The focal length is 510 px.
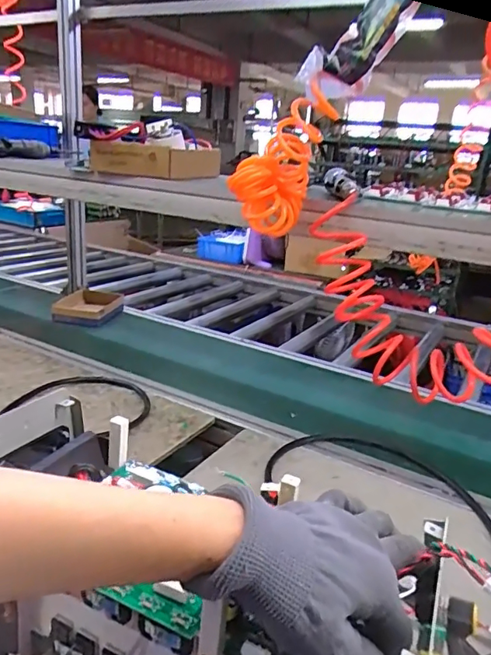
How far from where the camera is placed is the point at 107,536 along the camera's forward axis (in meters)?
0.23

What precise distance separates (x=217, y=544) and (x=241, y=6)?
1164mm

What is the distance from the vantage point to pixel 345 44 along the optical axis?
0.61 m

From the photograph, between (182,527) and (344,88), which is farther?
(344,88)

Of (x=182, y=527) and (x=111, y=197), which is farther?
(x=111, y=197)

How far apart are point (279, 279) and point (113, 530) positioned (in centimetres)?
174.7

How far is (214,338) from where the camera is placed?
1305 millimetres

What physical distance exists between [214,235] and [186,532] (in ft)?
6.54

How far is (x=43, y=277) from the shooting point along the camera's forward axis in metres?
1.91

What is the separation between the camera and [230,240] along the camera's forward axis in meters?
2.13

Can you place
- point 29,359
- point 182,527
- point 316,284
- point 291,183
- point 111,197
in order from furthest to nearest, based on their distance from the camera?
1. point 316,284
2. point 29,359
3. point 111,197
4. point 291,183
5. point 182,527

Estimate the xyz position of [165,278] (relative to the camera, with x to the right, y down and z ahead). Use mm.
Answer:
(-319, -193, 2036)

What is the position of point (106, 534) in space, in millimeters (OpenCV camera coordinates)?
(-64, 94, 234)

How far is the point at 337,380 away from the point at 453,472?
1.149 feet

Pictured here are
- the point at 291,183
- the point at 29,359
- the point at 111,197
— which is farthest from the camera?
the point at 29,359

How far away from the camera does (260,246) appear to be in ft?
6.82

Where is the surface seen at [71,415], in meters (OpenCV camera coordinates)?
(-0.158, 0.079, 0.465)

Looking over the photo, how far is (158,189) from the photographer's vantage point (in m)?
0.92

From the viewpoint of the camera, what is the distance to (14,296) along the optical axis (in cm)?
157.5

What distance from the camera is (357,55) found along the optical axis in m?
0.60

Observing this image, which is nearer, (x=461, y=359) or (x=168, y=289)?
(x=461, y=359)

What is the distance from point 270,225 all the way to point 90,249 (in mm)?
1751

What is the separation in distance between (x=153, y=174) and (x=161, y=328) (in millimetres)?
546
